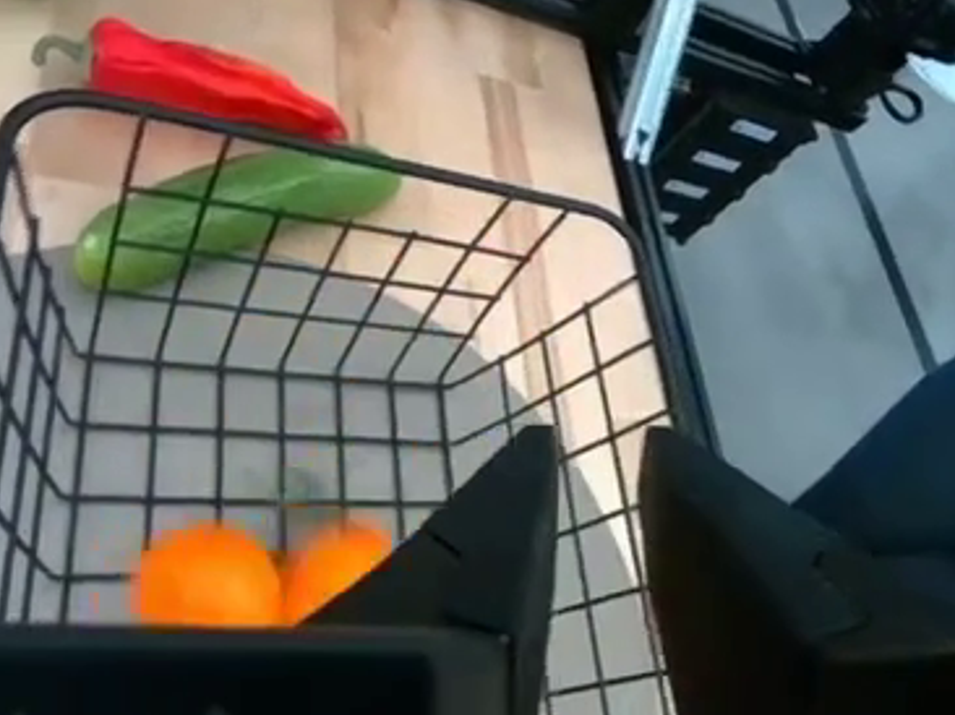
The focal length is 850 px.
| wrist-cam fingertip alignment to the red pepper | left: 17cm; up: 3cm |
| forward distance from fingertips along the gripper's axis to the red pepper | 32cm |
